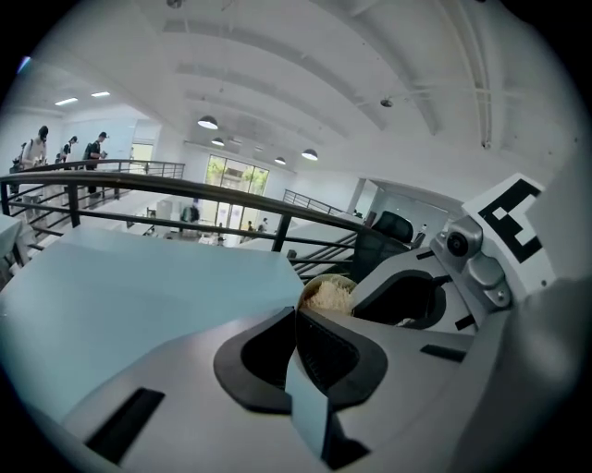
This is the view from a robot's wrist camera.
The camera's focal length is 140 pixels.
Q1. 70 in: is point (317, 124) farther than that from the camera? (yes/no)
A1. Yes

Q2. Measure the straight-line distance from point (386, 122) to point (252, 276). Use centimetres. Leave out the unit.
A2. 472.5

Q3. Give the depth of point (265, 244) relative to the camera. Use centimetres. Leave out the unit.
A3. 245.0

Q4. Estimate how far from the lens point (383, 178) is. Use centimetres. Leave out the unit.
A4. 326.5

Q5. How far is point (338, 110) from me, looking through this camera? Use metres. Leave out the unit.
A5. 2.981

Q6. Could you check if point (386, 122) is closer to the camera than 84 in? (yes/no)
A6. No

